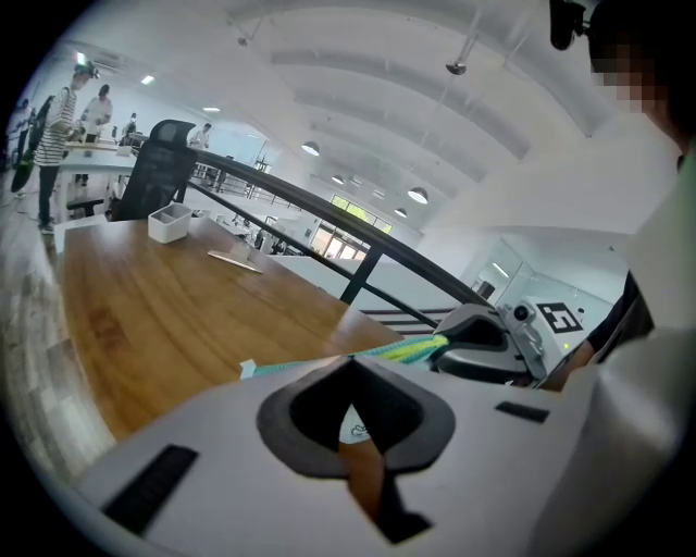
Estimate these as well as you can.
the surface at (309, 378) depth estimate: 75 mm
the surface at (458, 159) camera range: 2896 mm
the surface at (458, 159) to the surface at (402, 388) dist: 4698 mm
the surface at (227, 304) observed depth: 311 mm
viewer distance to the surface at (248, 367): 221 mm
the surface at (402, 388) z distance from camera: 68 mm
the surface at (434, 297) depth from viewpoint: 2131 mm
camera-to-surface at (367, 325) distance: 542 mm
